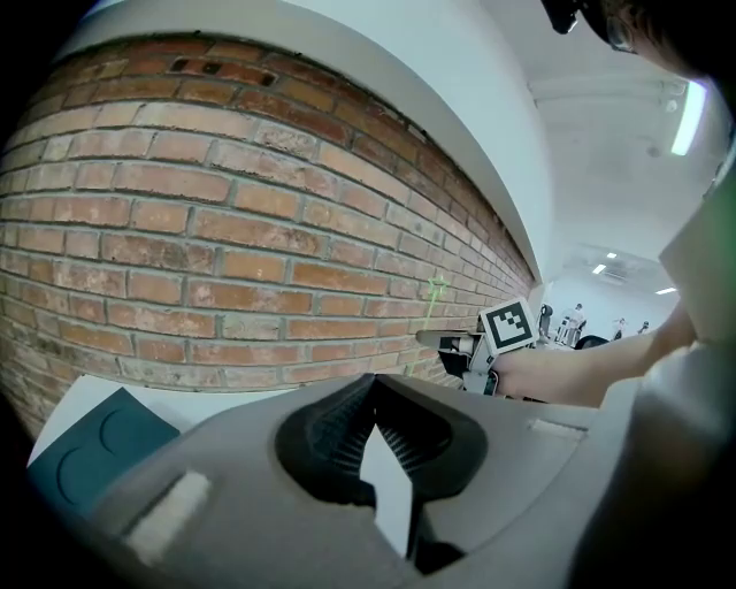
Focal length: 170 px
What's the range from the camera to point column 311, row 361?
~378 millimeters
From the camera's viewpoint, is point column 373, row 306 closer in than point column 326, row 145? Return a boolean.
false
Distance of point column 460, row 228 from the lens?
~557 millimeters
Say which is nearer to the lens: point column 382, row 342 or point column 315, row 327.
point column 315, row 327
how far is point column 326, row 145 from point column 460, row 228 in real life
~502 millimeters
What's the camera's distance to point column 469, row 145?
~316 millimeters
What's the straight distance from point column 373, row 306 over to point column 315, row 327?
~150 millimeters
